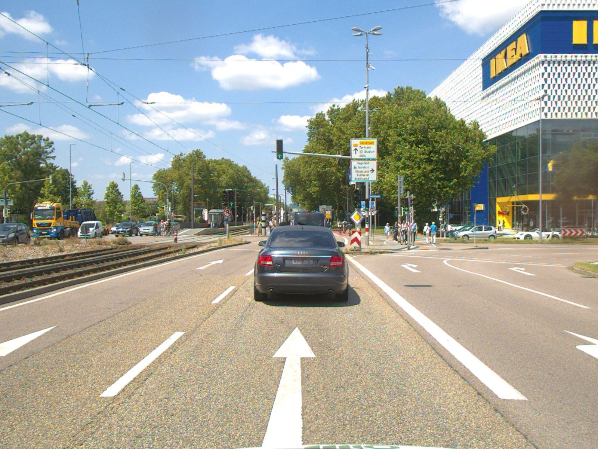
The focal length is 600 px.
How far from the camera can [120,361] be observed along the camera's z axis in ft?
21.9

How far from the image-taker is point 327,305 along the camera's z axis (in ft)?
36.2

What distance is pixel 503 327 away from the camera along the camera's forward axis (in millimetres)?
8723

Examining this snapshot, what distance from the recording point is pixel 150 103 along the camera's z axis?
21.5m

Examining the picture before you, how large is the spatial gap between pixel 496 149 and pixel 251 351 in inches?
3018

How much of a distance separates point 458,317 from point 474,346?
2.36m

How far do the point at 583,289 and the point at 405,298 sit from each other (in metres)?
5.29

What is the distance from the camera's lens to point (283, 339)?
784 centimetres

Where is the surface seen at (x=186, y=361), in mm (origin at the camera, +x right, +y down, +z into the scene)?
(-1247, 1447, 6756)

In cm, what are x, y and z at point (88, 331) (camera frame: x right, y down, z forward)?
(-293, 142, 850)

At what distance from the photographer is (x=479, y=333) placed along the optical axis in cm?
836

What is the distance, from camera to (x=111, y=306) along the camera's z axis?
1084 centimetres

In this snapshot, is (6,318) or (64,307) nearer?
(6,318)

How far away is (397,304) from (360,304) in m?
0.70

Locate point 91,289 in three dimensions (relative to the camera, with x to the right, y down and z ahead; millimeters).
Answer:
(-4600, 1372, 13526)

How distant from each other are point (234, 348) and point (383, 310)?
12.9 feet

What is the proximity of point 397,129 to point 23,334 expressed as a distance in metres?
72.8

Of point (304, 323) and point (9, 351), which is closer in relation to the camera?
point (9, 351)

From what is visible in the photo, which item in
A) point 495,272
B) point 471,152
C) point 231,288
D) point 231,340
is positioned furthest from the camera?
point 471,152

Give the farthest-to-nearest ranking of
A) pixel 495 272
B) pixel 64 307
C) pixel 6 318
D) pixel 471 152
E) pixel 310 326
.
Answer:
pixel 471 152, pixel 495 272, pixel 64 307, pixel 6 318, pixel 310 326

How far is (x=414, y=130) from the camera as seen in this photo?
75720mm

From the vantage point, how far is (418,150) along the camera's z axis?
243ft

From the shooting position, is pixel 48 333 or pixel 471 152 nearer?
pixel 48 333
